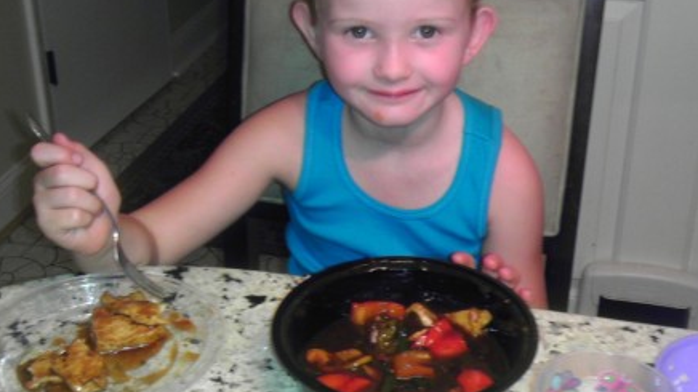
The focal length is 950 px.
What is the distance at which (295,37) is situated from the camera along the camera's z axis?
4.30 ft

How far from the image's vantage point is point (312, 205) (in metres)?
1.28

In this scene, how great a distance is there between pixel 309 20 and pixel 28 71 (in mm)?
1784

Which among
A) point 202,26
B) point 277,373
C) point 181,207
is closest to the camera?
point 277,373

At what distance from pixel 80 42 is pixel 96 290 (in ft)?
7.09

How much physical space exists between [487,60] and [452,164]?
146 mm

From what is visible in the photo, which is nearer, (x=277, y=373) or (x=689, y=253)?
(x=277, y=373)

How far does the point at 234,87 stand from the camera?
134 centimetres

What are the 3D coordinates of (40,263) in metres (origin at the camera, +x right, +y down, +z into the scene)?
(-0.81, 0.18, 2.52)

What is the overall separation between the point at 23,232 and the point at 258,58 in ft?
5.25

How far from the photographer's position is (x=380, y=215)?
126 cm

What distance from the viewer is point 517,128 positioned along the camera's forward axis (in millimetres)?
1274

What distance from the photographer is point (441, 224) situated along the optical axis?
125 cm

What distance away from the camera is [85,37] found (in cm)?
299

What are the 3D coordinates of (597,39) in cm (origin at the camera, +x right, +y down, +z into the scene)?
(32, -20, 120)

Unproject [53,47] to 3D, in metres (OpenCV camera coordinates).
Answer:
(-0.86, -0.43, 2.81)

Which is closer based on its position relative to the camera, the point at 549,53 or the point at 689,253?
the point at 549,53

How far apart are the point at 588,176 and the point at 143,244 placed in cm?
124

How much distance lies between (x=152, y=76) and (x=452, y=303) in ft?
9.29

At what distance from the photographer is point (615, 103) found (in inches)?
78.4

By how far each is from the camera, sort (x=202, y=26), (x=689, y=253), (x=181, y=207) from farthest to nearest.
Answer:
(x=202, y=26) → (x=689, y=253) → (x=181, y=207)

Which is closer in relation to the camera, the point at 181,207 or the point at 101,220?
the point at 101,220

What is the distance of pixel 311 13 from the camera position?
1.19m
